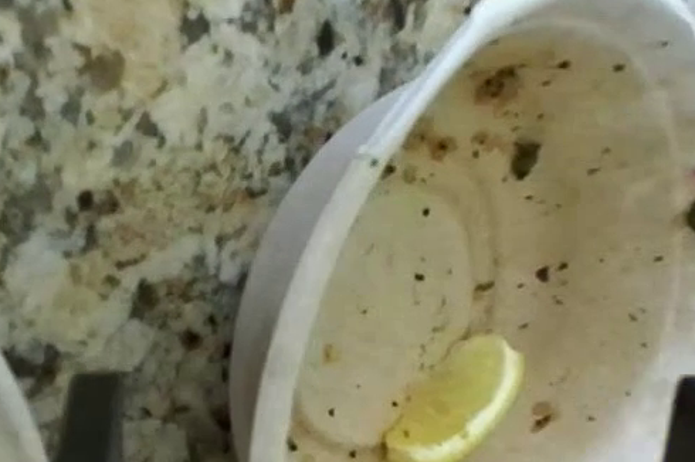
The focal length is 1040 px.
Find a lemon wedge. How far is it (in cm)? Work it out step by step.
Location: (456, 404)
Edge pixels: (425, 379), (483, 437)
Size in the image = sqrt((483 - 425)**2 + (437 - 379)**2) = 82 px
Physical size ~ 2.7 cm
Depth = focal length * physical size / size in the image = 1040 * 2.7 / 82 = 34.2 cm
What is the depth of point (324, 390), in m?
0.304
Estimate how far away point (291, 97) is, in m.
0.268
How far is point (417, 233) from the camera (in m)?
0.313
